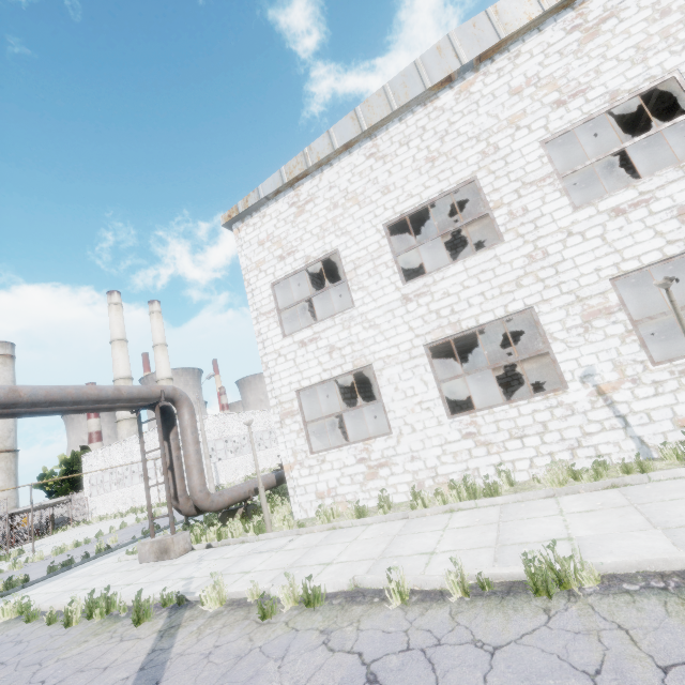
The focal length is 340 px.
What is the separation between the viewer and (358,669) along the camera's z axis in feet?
11.0

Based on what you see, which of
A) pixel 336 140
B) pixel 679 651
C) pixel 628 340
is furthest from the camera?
pixel 336 140

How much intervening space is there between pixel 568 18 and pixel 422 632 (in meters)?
13.5

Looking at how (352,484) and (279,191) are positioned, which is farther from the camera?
(279,191)

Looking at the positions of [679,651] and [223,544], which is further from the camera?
[223,544]

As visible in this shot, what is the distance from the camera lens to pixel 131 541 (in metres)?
15.3

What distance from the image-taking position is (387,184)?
10664 mm

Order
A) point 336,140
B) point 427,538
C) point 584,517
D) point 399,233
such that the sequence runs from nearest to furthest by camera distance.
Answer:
point 584,517 < point 427,538 < point 336,140 < point 399,233

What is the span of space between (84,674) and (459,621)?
5.22 meters

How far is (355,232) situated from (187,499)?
10.9m

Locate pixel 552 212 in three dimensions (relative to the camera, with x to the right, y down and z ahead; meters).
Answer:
(5.23, -3.24, 8.52)

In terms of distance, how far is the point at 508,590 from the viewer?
397 centimetres

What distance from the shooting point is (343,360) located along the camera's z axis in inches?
422

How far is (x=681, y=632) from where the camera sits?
9.06 ft

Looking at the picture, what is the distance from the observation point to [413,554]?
18.7 ft

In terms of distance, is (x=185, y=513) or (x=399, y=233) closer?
(x=185, y=513)

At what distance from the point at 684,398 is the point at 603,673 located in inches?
273

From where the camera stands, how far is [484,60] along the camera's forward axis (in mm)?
9703

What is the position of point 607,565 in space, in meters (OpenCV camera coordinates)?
(2.90, 2.44, 3.75)

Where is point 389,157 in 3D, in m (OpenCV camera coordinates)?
(1.46, -5.79, 10.75)

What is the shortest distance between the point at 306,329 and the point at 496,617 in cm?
899

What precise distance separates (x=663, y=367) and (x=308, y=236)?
10.1 meters

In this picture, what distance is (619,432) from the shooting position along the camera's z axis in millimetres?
7488
